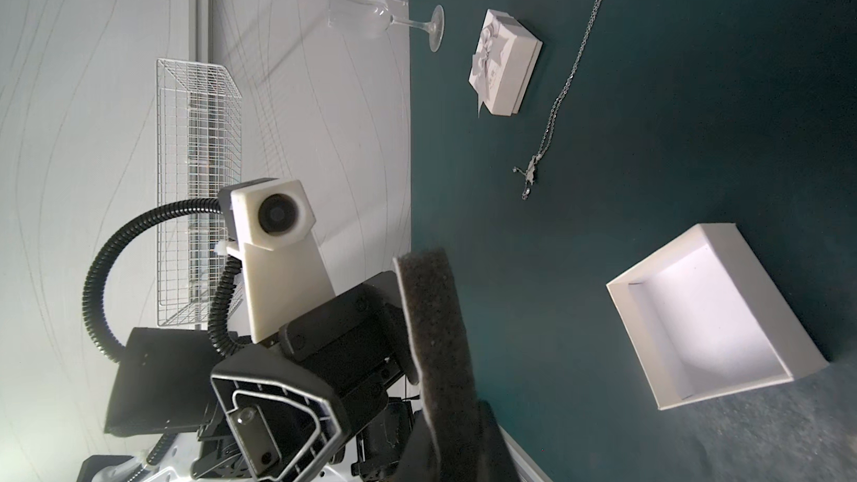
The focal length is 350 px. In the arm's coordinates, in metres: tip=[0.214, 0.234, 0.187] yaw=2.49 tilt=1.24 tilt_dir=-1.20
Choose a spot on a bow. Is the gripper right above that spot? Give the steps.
Bow: at (485, 51)
Spot straight below the gripper: (778, 360)
Error right in the image ≈ -0.230 m
Error up in the image ≈ 0.236 m
Image right, in the arm's axes = (cos(yaw), sin(yaw)) = (cos(2.49), sin(2.49)) = (-0.795, 0.606)
Image up, in the arm's axes = (-sin(yaw), cos(yaw)) = (-0.606, -0.795)
Move = error right · image right + error up · image up = -0.230 · (-0.795, 0.606) + 0.236 · (-0.606, -0.795) = (0.040, -0.327) m
Target = tip + move = (0.214, 0.234) + (0.040, -0.327) = (0.254, -0.093) m
Distance to move = √(0.040² + (-0.327)²) = 0.329 m
Lined up (within 0.02 m)? 0.329 ≥ 0.02, so no
